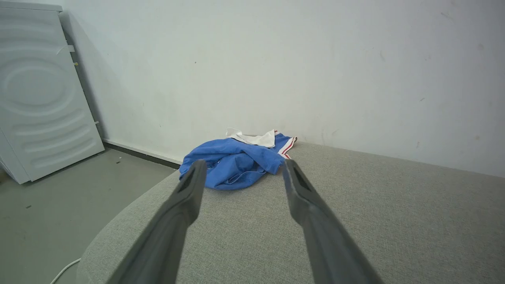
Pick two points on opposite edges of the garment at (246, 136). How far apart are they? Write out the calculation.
Real size ≈ 12.8 cm
Edges: (226, 136), (274, 138)
Apparent size = √((274 - 226)² + (138 - 136)²) = 48 px
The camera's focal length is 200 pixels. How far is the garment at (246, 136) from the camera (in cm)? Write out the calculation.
Depth = focal length · real size / apparent size = 200 · 12.8 / 48 = 53.3 cm
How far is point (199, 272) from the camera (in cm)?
24.1
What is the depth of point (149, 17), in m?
0.813
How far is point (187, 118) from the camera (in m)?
0.944
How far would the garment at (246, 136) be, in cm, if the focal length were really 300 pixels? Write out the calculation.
Depth = focal length · real size / apparent size = 300 · 12.8 / 48 = 80.0 cm
